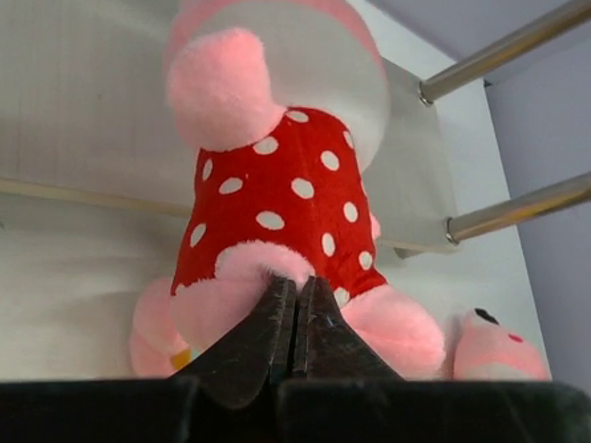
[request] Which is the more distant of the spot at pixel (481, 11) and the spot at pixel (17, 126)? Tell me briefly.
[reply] The more distant is the spot at pixel (481, 11).
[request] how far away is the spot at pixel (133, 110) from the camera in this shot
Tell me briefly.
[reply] Depth: 0.301 meters.
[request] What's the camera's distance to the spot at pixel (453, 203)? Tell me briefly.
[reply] Somewhere near 0.532 meters.
